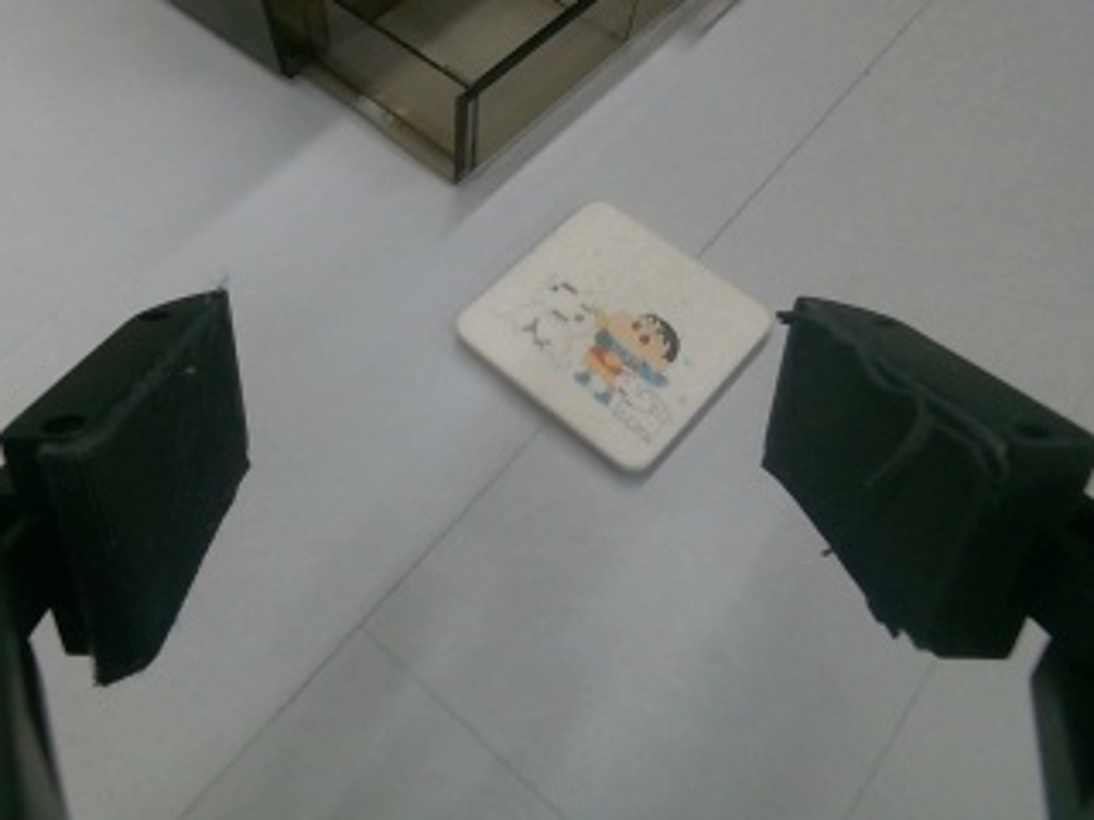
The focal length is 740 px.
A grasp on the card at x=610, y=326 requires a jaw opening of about 58 mm.
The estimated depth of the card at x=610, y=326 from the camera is 181 mm.
